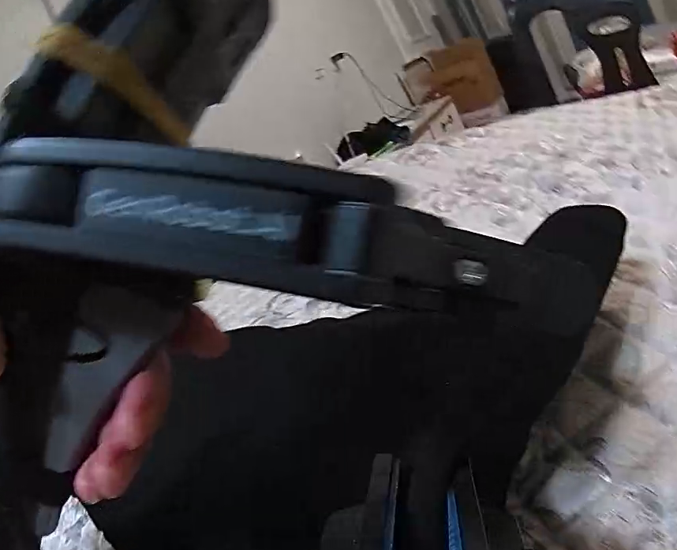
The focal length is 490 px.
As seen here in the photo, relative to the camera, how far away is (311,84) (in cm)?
253.1

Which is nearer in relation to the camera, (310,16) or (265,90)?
(265,90)

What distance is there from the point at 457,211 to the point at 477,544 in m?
0.327

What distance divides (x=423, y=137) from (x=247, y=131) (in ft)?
3.324

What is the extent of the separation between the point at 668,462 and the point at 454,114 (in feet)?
10.610

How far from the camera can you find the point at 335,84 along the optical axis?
2696 mm

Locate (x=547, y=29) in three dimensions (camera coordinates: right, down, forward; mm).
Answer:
(1621, -2121, 3427)

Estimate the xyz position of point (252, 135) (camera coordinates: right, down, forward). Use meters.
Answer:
(-0.404, -0.644, 2.161)

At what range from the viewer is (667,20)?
2.832 meters

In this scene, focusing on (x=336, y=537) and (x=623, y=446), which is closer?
(x=336, y=537)

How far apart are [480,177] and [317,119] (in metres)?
2.236

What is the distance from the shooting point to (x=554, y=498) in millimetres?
133

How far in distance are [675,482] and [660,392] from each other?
0.040 m

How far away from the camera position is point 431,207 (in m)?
0.410

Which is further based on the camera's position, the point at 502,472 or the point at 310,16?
the point at 310,16

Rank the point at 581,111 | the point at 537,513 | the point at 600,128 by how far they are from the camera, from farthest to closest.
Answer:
the point at 581,111
the point at 600,128
the point at 537,513

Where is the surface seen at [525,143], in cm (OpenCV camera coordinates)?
(18.0, -13.6, 44.9)

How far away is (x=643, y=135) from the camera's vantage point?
338 millimetres

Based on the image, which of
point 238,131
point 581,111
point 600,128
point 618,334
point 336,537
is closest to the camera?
point 336,537

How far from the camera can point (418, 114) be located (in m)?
2.866

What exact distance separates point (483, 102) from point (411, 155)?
298.6cm

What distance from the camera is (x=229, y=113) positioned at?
207.8 cm

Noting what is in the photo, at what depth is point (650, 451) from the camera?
0.125 meters
